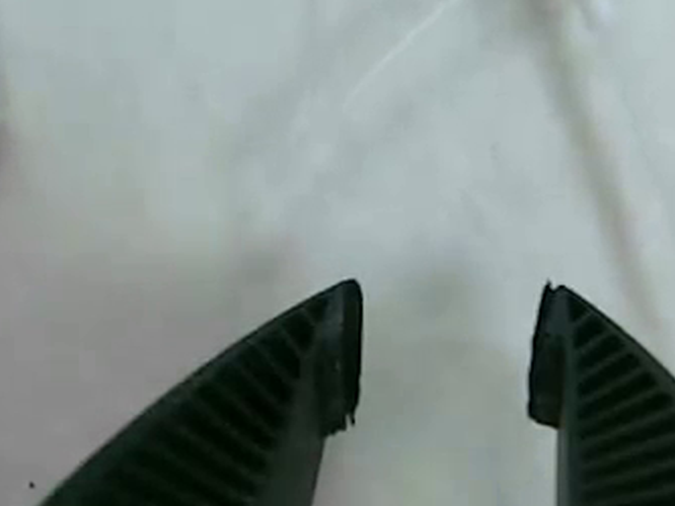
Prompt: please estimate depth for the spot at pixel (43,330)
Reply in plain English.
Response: Estimated at 16.0 centimeters.

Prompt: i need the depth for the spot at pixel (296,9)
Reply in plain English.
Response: I'd estimate 15.3 centimeters.

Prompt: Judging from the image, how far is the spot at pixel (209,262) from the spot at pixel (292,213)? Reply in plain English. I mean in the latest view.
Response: I'd say 1.6 centimeters.

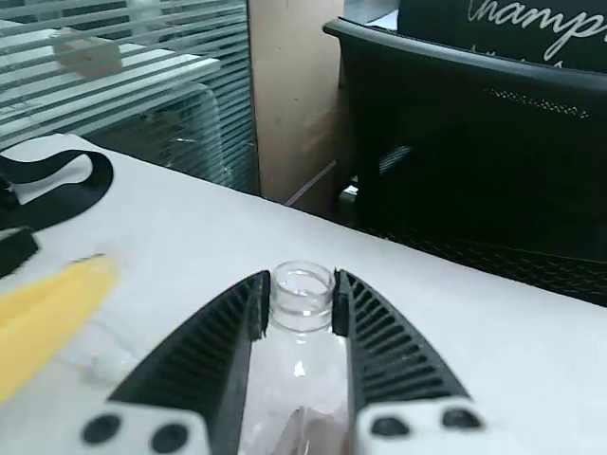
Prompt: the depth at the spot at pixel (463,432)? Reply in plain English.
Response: 7.3 centimeters, roughly.

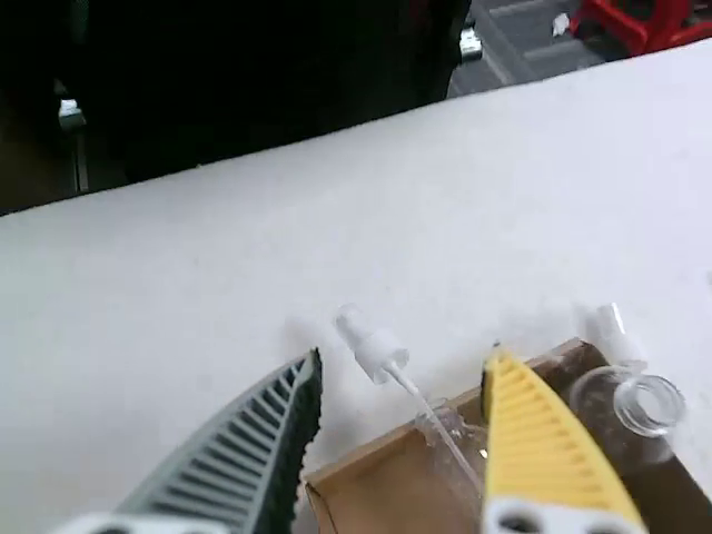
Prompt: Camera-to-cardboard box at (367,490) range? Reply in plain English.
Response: About 26.5 centimeters.

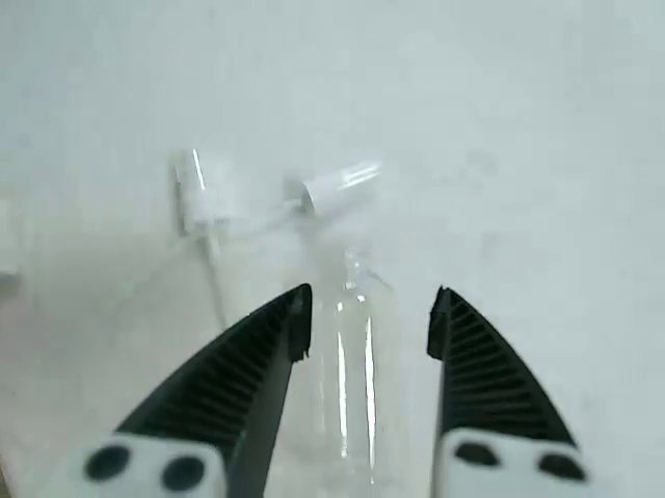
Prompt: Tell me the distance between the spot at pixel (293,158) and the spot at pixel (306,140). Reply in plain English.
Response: Approximately 1.3 centimeters.

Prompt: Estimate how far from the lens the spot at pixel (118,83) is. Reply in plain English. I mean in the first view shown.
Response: 15.8 centimeters.

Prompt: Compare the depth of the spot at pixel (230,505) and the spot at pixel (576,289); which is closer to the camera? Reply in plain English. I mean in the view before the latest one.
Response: The spot at pixel (230,505) is nearer the lens.

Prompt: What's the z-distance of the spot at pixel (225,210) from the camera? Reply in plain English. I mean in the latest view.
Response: Depth: 25.5 centimeters.

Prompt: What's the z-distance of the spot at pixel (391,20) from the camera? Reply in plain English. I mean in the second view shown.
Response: It's 148.5 centimeters away.

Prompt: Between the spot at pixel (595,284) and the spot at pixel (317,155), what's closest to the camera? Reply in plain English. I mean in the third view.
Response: Going with the spot at pixel (595,284).

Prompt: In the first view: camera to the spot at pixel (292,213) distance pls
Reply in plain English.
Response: That's 15.3 centimeters.

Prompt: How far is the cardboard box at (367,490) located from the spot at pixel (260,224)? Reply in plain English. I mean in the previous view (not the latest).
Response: The distance is about 18.7 centimeters.

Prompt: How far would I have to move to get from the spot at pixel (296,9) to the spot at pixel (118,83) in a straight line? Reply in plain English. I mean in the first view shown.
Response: About 3.3 centimeters.

